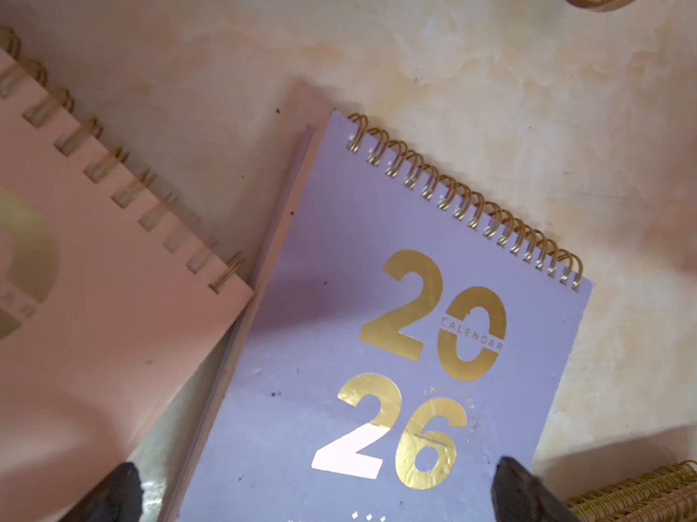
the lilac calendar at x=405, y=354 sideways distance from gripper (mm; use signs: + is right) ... +35
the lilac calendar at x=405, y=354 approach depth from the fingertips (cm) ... 4.9
